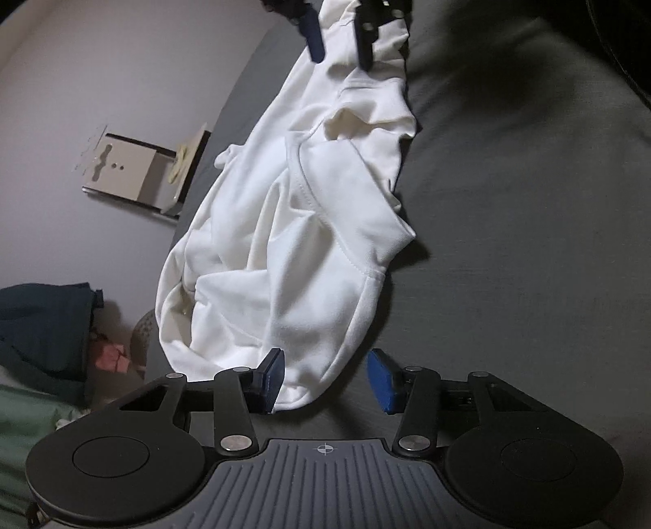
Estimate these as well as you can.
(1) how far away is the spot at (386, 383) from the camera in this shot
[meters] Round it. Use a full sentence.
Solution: From the viewpoint of this photo, the spot at (386, 383) is 0.12 m away.
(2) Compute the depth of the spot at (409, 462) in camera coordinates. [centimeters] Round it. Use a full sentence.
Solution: The spot at (409, 462) lies at roughly 6 cm from the camera.
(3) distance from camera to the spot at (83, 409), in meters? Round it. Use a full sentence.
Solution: From the lens, the spot at (83, 409) is about 1.10 m away.
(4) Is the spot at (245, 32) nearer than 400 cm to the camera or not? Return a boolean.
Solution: true
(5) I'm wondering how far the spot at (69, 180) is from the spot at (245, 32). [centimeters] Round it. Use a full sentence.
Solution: The direct distance between the spot at (245, 32) and the spot at (69, 180) works out to 197 cm.
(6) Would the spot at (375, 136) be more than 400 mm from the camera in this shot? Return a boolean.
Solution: false
